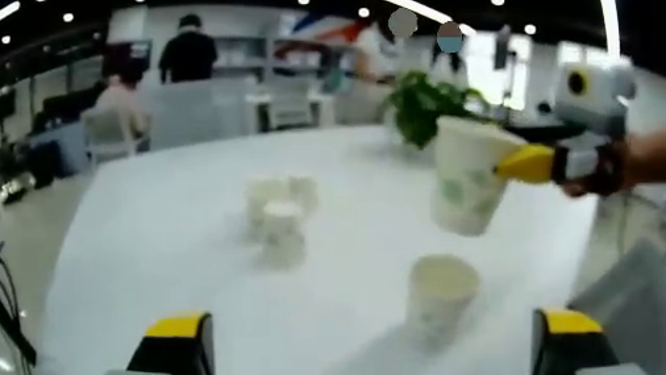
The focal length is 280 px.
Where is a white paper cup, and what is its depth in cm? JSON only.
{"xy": [283, 250], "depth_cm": 37.3}
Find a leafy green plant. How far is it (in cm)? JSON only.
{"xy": [417, 99], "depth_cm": 79.9}
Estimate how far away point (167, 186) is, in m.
0.59
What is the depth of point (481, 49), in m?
5.32
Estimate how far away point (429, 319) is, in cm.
25.2
